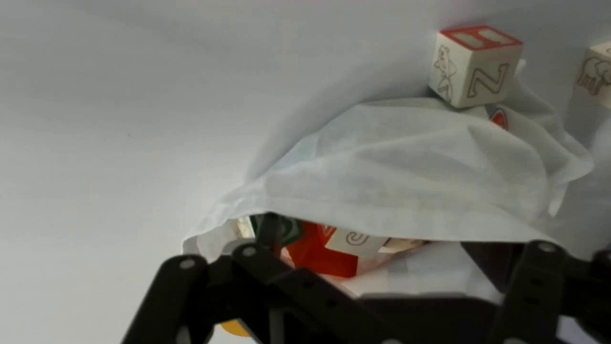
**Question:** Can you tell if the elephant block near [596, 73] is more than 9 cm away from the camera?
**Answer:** yep

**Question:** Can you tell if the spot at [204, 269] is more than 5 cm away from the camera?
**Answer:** yep

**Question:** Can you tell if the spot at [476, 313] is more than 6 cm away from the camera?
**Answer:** yep

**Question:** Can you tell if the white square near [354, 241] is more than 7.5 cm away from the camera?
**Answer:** yep

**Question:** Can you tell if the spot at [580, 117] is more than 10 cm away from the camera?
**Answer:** yep

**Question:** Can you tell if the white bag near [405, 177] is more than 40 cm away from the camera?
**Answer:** nope

